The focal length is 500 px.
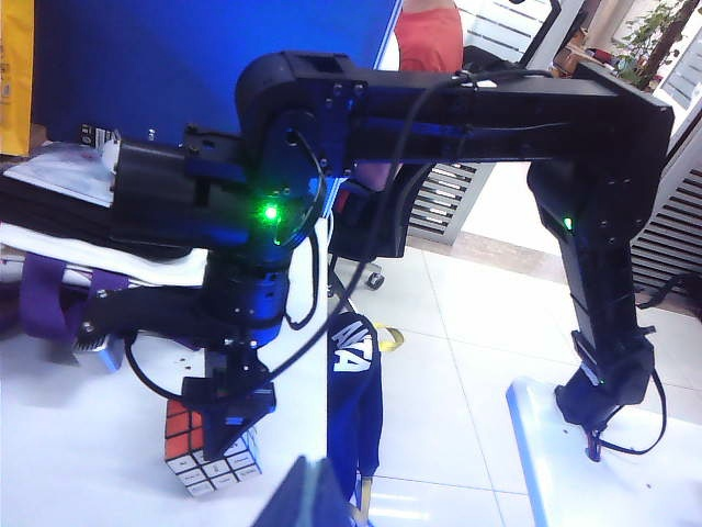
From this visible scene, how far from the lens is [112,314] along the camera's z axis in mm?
333

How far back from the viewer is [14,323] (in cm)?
46.6

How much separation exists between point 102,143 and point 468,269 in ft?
6.366

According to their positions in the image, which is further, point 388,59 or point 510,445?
point 510,445

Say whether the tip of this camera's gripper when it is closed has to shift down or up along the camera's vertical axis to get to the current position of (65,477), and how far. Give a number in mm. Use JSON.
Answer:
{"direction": "down", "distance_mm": 129}

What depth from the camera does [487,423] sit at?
164.1 cm

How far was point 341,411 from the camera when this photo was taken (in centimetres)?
105.4

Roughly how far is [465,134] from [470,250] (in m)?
2.330

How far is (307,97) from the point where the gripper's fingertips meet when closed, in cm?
21.7

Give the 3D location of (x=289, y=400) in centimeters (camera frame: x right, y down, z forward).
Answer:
(-7.5, 14.1, 52.0)

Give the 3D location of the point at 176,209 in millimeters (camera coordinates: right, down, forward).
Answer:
(-105, -32, 285)

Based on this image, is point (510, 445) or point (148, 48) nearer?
point (148, 48)

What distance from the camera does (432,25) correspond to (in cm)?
118.5

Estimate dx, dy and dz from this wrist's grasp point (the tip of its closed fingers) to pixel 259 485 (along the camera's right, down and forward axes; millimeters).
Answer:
(-79, 155, 343)

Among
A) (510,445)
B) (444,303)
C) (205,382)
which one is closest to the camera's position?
(205,382)

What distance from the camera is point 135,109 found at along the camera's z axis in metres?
0.710

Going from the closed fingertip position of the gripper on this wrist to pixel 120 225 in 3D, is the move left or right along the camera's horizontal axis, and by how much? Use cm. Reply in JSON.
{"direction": "left", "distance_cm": 12.6}

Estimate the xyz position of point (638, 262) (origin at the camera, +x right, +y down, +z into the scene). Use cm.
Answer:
(155.1, -1.1, 279.0)

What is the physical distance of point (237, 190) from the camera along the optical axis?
0.294 m

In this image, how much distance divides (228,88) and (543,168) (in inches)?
18.61

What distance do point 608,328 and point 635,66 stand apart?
344.5cm

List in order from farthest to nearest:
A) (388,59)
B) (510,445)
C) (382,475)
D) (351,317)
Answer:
(510,445)
(382,475)
(351,317)
(388,59)

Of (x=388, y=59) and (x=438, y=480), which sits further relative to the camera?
(x=438, y=480)

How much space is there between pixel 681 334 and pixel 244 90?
9.914 ft

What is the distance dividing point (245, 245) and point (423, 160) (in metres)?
0.126

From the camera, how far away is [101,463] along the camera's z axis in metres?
0.409

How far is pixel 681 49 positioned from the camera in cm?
272.8
